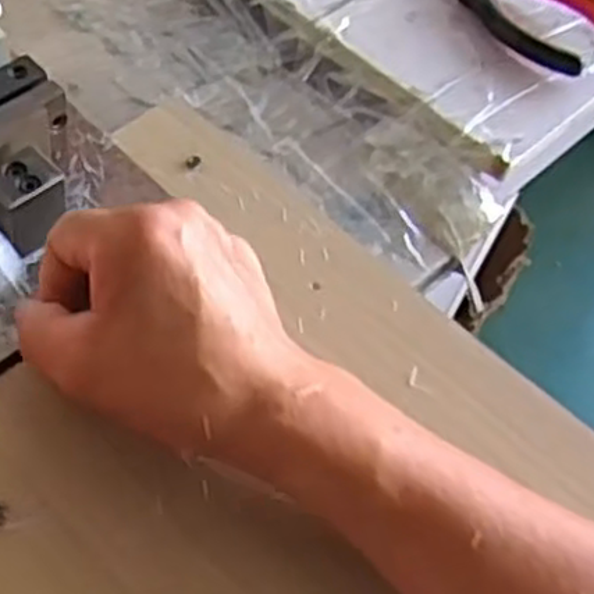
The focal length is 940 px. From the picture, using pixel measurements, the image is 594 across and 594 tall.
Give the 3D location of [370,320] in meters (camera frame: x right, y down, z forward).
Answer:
(0.033, 0.011, 0.440)

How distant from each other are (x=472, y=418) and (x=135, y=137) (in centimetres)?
21.6

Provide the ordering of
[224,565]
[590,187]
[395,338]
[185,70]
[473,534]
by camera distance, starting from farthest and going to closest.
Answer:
[590,187] → [185,70] → [395,338] → [224,565] → [473,534]

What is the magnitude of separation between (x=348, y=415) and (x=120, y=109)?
250mm

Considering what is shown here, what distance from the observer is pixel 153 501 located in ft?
1.228

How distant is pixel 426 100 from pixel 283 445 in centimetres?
25.5

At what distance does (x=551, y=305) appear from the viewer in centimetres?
144.9

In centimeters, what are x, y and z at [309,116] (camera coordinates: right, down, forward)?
(0.6, -9.8, 51.4)

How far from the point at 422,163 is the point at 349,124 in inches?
1.76

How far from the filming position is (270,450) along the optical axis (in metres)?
0.331

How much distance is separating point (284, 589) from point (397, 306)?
144 mm

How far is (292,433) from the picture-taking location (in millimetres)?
329

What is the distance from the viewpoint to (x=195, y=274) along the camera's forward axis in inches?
13.31

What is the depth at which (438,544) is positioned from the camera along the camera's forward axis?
0.328m

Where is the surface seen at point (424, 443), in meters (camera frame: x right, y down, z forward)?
(0.045, 0.051, 0.344)

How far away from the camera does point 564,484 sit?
40.9cm

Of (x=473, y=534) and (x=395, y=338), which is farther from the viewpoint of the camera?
(x=395, y=338)

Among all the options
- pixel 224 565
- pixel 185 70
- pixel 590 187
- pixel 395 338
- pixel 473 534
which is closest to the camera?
pixel 473 534

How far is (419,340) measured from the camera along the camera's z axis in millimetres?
438

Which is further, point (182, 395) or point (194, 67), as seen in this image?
point (194, 67)

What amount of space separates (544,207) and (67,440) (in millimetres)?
1239

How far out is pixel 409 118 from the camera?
1.674 feet
